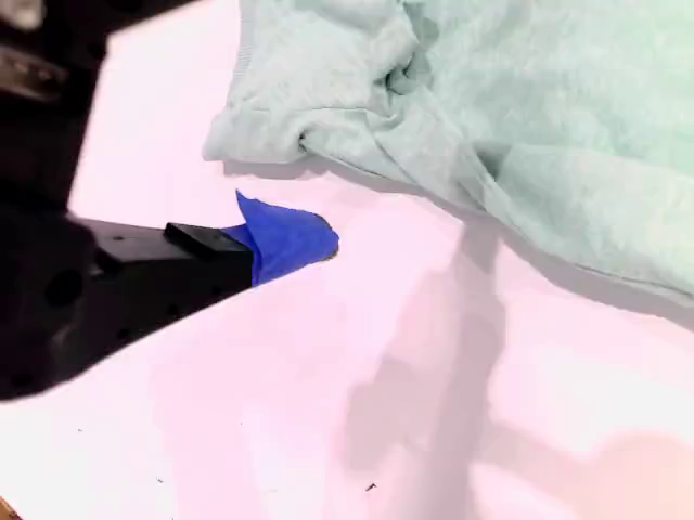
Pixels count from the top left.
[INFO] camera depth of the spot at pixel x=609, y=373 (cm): 14.2
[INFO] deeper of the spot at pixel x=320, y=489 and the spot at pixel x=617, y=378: spot at pixel x=320, y=489
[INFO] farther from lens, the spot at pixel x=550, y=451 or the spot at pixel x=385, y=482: spot at pixel x=385, y=482
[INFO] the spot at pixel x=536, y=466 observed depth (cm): 15.2
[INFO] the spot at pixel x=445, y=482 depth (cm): 16.9
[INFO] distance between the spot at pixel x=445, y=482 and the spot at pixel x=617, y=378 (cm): 7.3
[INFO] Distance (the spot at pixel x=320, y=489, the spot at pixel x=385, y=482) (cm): 3.4
